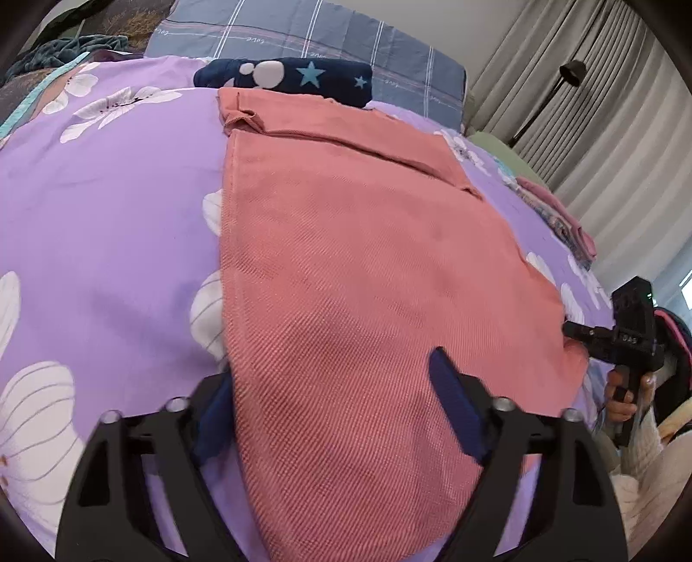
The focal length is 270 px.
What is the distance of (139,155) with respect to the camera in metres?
0.156

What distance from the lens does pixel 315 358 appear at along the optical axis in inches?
4.48

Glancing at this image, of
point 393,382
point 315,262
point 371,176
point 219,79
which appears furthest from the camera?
point 219,79

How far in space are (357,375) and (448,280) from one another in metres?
0.115

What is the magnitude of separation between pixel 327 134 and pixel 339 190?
12.0 cm

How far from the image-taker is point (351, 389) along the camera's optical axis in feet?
0.365

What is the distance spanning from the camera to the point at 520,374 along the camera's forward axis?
0.524 feet

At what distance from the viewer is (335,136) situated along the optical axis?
0.281 meters

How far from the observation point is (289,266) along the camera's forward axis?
14.1cm

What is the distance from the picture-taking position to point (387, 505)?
0.080 meters

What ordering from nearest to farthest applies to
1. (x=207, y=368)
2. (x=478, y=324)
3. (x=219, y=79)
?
1. (x=207, y=368)
2. (x=478, y=324)
3. (x=219, y=79)

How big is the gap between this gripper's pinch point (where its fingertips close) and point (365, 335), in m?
0.013

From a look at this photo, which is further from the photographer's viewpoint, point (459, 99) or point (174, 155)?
point (459, 99)

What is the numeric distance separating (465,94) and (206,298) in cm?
161.0

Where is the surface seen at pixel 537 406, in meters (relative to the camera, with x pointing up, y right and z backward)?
(-0.095, 0.147, -0.146)

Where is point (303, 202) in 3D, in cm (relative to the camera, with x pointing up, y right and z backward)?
(5.5, -2.8, -18.0)

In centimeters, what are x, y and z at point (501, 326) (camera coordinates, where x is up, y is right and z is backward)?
(-3.6, 12.5, -18.4)

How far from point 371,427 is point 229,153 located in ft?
0.702

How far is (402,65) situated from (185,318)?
133.9cm

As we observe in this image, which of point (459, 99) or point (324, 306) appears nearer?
point (324, 306)

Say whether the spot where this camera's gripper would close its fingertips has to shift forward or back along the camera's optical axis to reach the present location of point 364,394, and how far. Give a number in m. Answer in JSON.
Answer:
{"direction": "back", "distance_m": 0.019}

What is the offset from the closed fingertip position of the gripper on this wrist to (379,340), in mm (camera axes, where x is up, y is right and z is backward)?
(4, 18, -3)

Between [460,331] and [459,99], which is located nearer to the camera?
[460,331]

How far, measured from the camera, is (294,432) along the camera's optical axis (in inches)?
3.55

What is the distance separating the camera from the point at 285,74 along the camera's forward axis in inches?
14.94

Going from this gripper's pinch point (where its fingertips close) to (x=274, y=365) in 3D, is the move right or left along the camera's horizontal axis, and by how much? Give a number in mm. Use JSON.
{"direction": "left", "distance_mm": 29}
